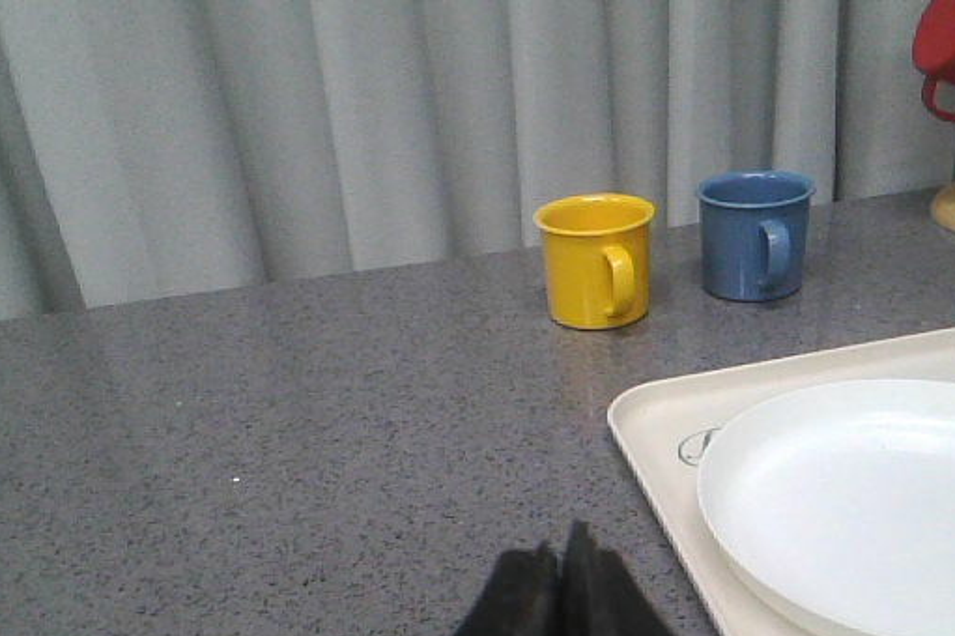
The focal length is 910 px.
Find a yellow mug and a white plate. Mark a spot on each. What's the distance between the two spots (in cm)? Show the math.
Yellow mug: pixel (593, 232), depth ≈ 56.0 cm
White plate: pixel (946, 528), depth ≈ 38.7 cm
Offset across the image ≈ 21.3 cm
Depth offset = 56.0 − 38.7 = 17.3 cm
Distance = √(offset across the image² + depth offset²) = √(21.3² + 17.3²) = 27.4 cm
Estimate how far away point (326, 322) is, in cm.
64.1
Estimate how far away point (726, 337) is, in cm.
57.3
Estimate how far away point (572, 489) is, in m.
0.438
